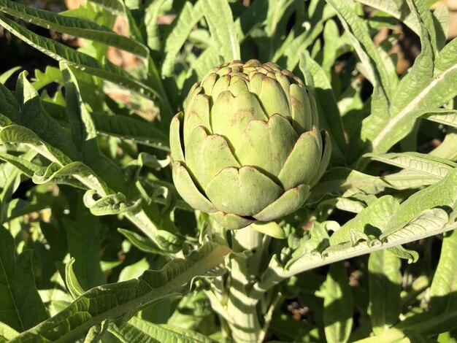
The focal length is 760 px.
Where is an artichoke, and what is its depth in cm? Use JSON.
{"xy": [247, 144], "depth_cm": 43.7}
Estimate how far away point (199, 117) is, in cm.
45.4
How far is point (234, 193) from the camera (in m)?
0.444
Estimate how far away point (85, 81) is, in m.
0.619
